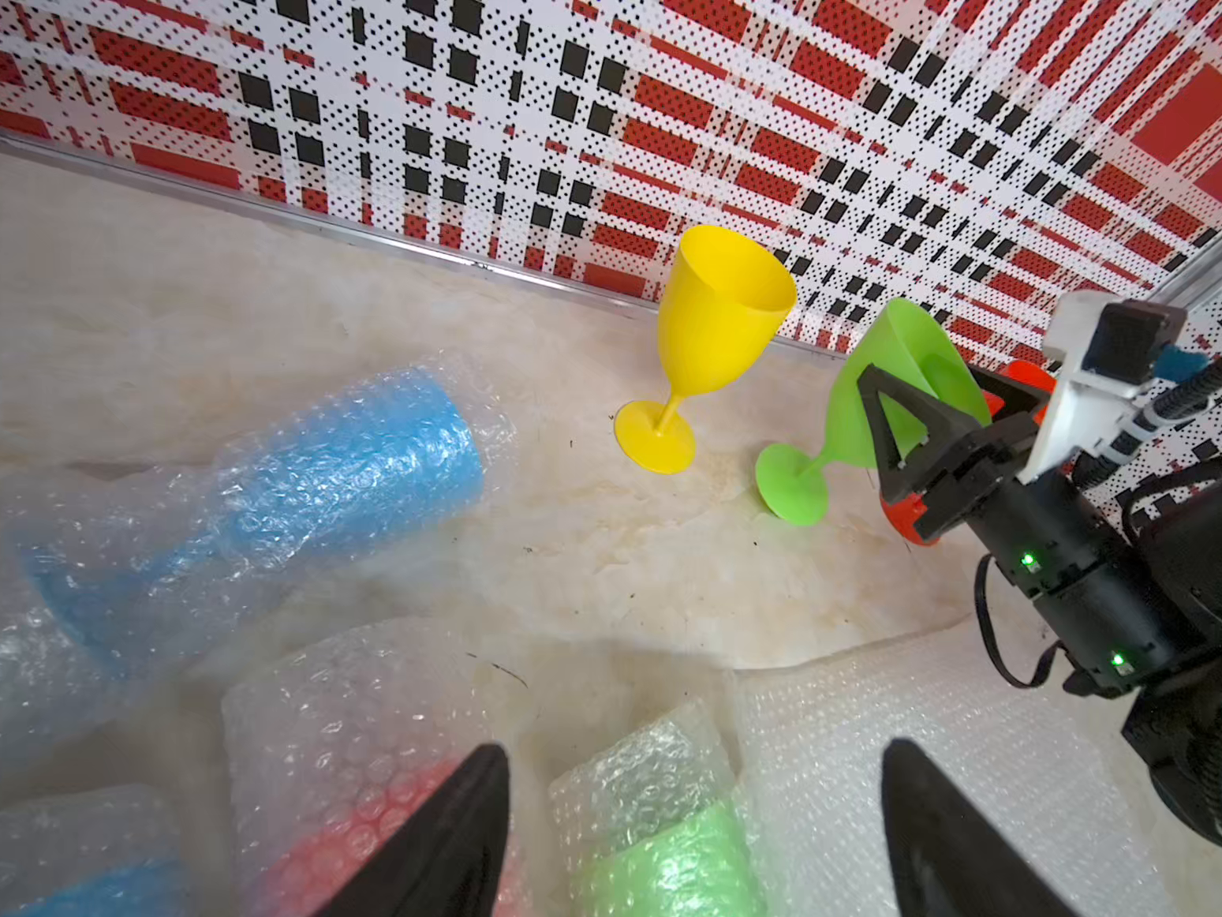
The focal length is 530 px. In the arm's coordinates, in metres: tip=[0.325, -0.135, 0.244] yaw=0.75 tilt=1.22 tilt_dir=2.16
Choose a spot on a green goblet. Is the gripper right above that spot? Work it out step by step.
Green goblet: at (891, 353)
Spot straight below the gripper: (501, 889)
Offset right in the image ~ 0.154 m
Offset up in the image ~ 0.243 m
Image right, in the arm's axes = (cos(yaw), sin(yaw)) = (cos(0.75), sin(0.75)) = (0.732, 0.682)
Image up, in the arm's axes = (-sin(yaw), cos(yaw)) = (-0.682, 0.732)
Move = offset right * image right + offset up * image up = 0.154 * (0.732, 0.682) + 0.243 * (-0.682, 0.732) = (-0.053, 0.283) m
New position = tip + move = (0.325, -0.135) + (-0.053, 0.283) = (0.272, 0.148) m
Distance to move = sqrt((-0.053)**2 + 0.283**2) = 0.288 m
Lined up (within 0.02 m)? 0.288 >= 0.02, so no
